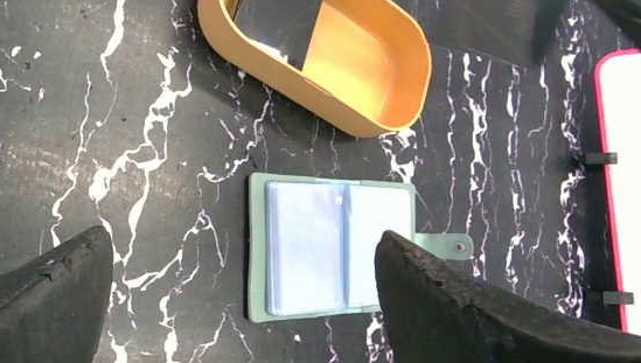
Does the surface at [246, 0] appear deeper in the image than the surface at [488, 97]?

No.

How much more remote from the camera is the surface at [204, 350] than the surface at [483, 319]? Report lengths in millimetres.

240mm, approximately.

Distance from camera: which is greater, the surface at [515, 144] or the surface at [90, 170]?

The farther one is the surface at [515, 144].

The surface at [90, 170] to the surface at [488, 97], how far? Report lengths in millimetres.

Straight line: 400mm.

